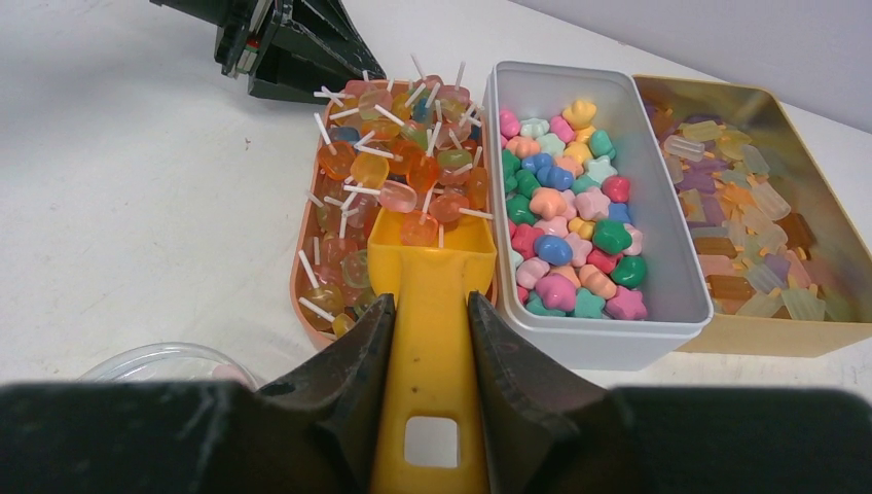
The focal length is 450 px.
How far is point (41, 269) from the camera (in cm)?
25.0
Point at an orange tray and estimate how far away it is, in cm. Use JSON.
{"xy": [298, 285], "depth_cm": 21.5}
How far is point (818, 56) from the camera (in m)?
0.364
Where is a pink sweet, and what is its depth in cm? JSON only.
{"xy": [555, 288], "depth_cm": 24.6}
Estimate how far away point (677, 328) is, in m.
0.203
